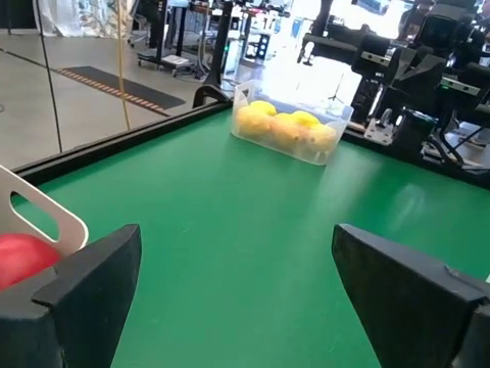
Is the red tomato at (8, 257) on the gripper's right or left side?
left
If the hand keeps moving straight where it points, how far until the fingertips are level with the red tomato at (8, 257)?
about 2.5 inches
